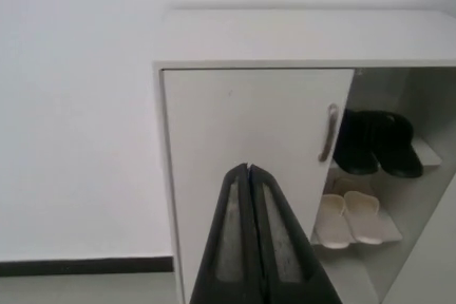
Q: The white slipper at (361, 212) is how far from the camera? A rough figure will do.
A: About 86cm.
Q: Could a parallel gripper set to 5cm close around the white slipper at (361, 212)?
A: No.
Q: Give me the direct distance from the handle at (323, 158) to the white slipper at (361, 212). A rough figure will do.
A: About 38cm.
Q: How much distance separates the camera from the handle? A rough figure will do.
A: About 55cm.
